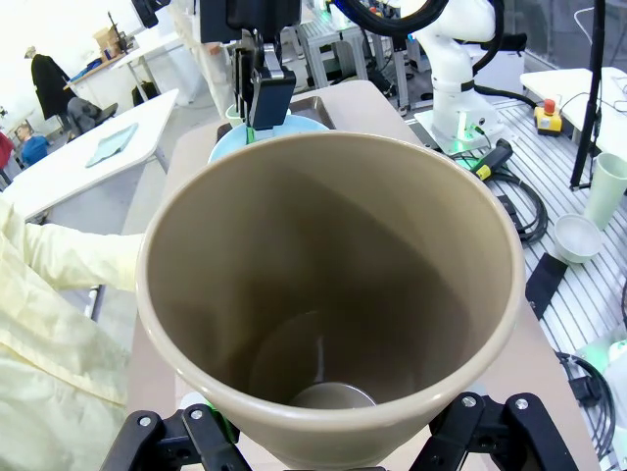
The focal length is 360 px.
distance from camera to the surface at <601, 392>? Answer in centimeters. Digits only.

37.6

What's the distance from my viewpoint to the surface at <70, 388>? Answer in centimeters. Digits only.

38.8

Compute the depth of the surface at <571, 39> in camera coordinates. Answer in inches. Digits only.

91.9

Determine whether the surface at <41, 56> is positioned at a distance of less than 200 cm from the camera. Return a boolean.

false

